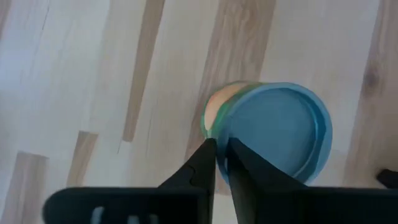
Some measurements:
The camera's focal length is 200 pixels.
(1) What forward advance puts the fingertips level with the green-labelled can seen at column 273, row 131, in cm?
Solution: 0.8 cm
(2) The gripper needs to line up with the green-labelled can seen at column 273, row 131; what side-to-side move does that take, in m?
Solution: 0.030 m right
